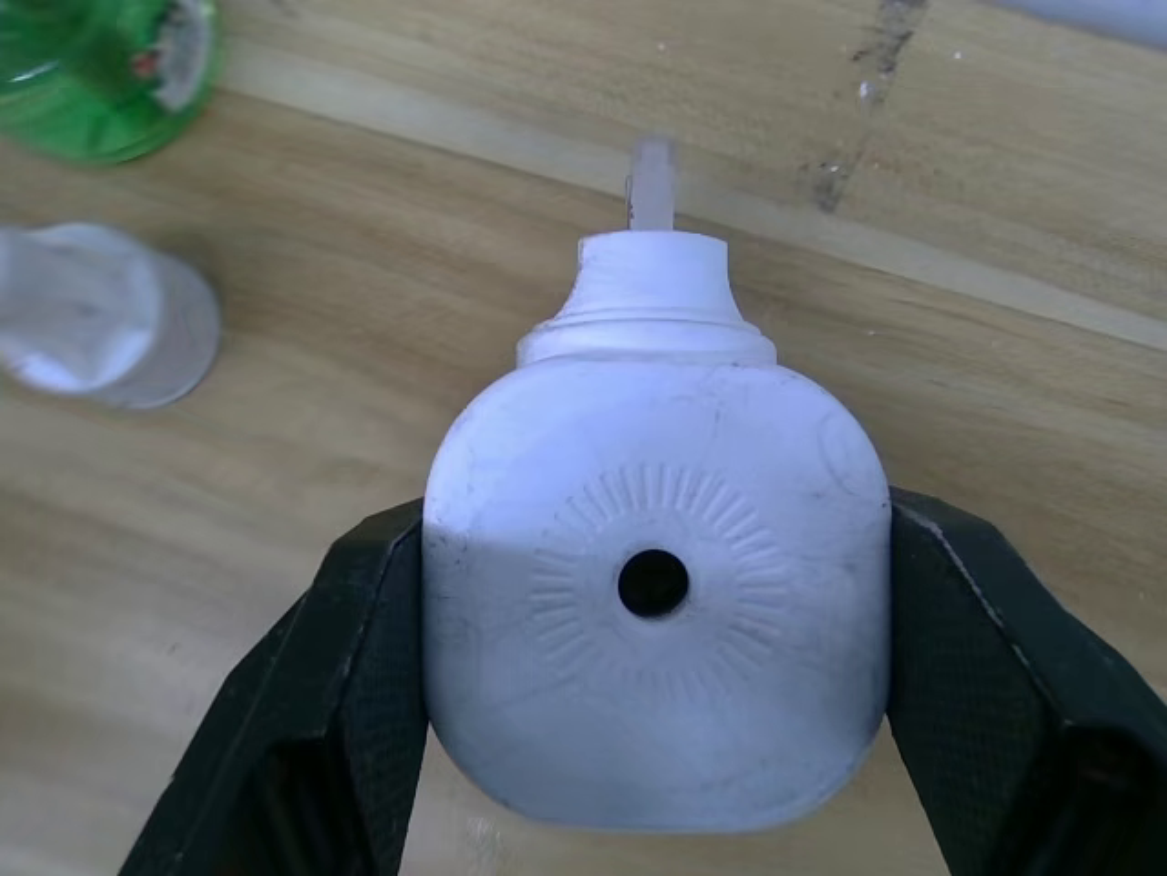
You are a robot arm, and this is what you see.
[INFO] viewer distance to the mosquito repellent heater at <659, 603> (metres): 0.086
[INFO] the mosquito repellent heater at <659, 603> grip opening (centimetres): 5.5
